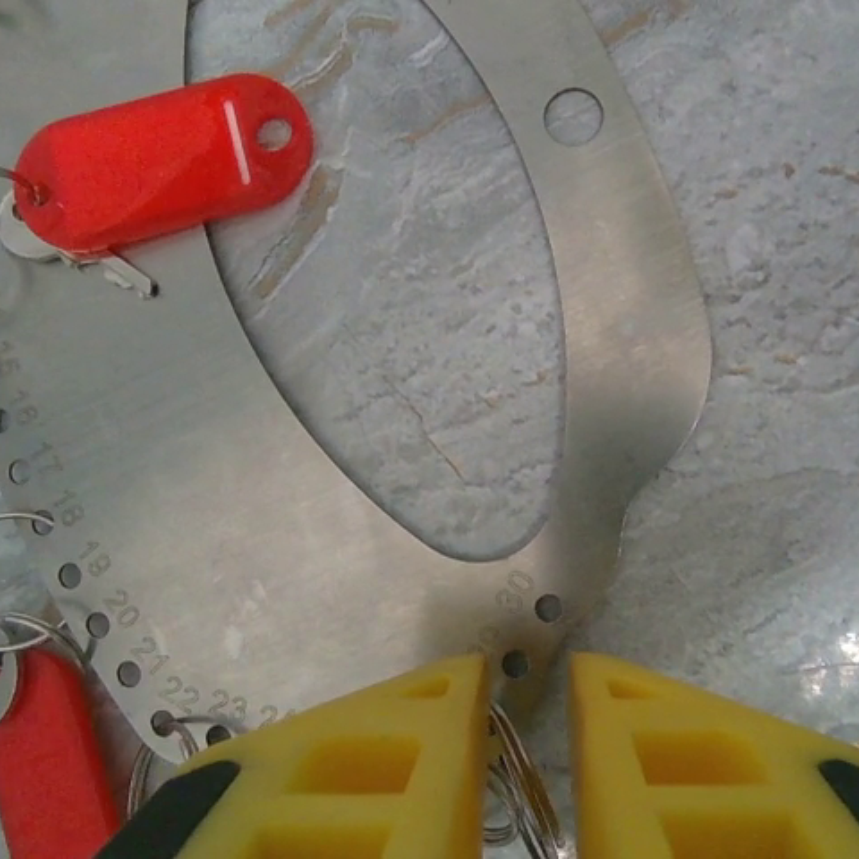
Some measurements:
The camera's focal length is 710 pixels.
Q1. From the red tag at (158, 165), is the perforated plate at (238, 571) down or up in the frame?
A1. down

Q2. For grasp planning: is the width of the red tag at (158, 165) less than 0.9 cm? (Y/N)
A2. N.

